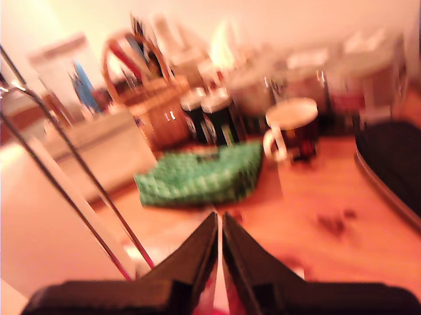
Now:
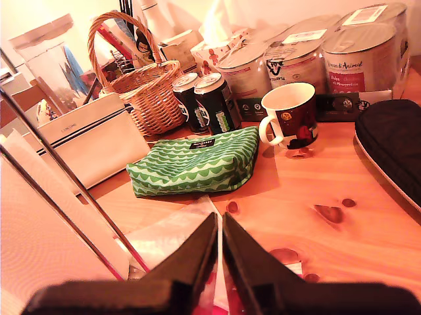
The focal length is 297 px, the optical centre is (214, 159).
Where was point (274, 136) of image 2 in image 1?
[278, 152]
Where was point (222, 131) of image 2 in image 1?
[228, 146]
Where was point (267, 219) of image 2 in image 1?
[271, 229]
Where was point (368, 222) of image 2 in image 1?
[369, 233]
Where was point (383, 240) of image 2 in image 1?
[383, 249]
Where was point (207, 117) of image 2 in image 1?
[213, 132]
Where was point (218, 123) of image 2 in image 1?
[223, 138]
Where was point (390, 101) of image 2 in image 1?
[389, 121]
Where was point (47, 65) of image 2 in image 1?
[61, 80]
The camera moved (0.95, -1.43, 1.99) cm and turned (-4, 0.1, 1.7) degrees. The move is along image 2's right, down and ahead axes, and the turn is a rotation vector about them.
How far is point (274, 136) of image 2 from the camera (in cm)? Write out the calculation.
Same point in image 1: (278, 152)
Lens distortion: small
With the camera's turn undone = (278, 152) rotated by (4, -0.1, -1.7) degrees = (277, 129)
Shift in y = 129 − 136 = -7 px, too small to triangulate
Depth ≈ 48.4 cm
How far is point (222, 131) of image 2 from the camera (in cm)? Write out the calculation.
Same point in image 1: (228, 146)
Lens distortion: small
With the camera's turn undone = (228, 146) rotated by (4, -0.1, -1.7) degrees = (227, 125)
Shift in y = 125 − 131 = -6 px, too small to triangulate
Depth ≈ 56.7 cm
